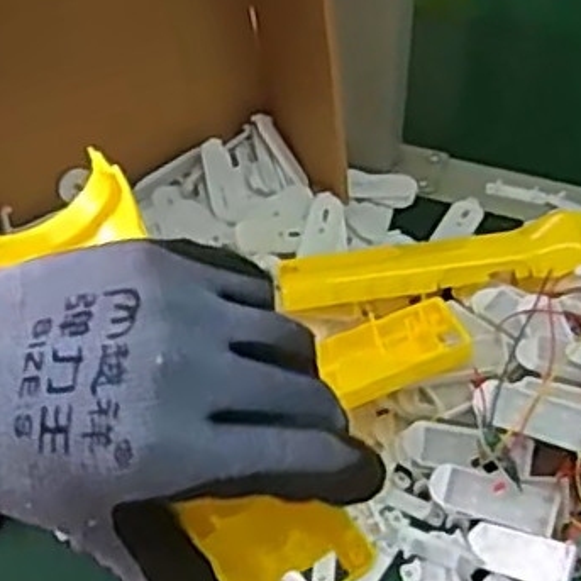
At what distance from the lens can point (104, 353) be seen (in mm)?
273

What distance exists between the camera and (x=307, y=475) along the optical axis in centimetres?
27.2

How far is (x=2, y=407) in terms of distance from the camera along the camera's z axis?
10.88 inches

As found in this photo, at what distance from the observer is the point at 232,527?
1.002 feet

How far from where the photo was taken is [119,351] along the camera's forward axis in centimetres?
27.1

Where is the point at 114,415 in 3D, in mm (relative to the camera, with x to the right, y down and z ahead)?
(-45, 32, 266)

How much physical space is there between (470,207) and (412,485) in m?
0.192

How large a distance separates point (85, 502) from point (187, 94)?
0.345m

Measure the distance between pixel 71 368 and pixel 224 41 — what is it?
12.90 inches

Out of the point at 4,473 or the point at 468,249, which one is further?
the point at 468,249

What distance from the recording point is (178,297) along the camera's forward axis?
0.932 feet

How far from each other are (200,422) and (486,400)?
8.75 inches

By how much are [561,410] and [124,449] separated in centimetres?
23.9

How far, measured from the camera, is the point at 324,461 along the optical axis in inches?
10.69

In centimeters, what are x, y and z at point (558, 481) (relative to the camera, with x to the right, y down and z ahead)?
(11.7, 8.4, 44.1)

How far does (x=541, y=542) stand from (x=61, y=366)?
245mm

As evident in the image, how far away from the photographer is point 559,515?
0.437 meters

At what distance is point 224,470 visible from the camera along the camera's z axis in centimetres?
26.7

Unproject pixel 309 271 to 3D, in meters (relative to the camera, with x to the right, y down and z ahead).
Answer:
(0.010, -0.009, 0.512)

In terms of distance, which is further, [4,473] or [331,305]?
[331,305]
